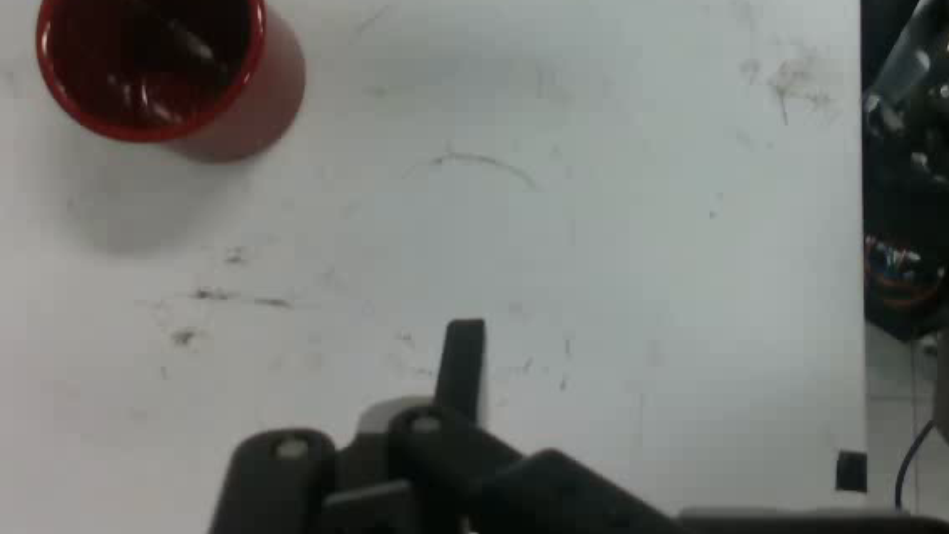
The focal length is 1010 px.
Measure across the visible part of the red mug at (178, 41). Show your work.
Actual size ≈ 10.3 cm
Edges: (47, 86), (271, 10)
Apparent size = √((271 − 47)² + (86 − 10)²) = 237 px
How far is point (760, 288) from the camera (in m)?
0.499
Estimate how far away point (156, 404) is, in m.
0.507
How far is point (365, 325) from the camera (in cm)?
50.7
